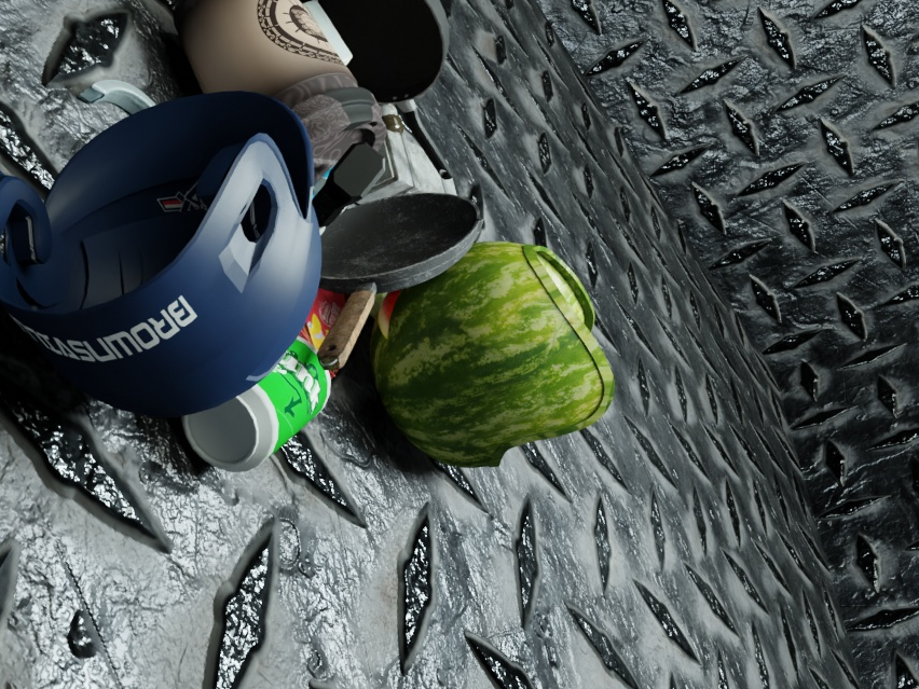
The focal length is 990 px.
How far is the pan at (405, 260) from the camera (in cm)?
98.8
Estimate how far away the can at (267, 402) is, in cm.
85.8
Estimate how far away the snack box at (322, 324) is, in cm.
107.2
